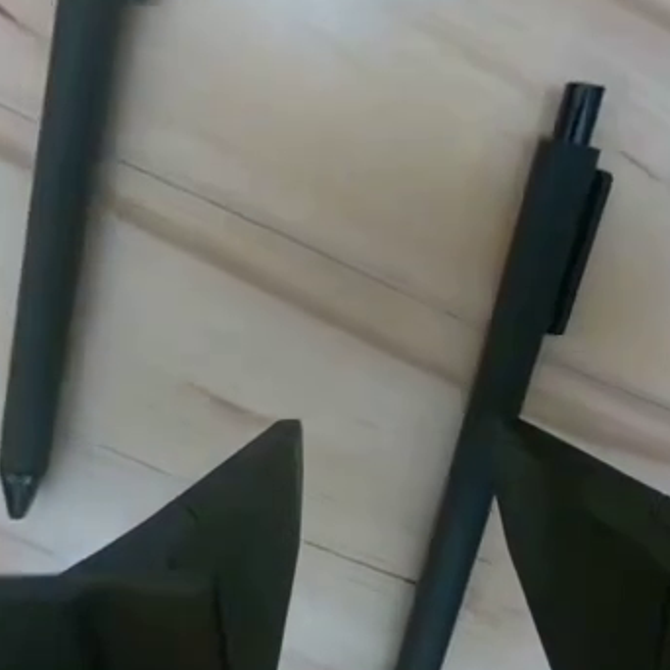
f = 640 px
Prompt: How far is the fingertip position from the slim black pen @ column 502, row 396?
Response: ~25 mm

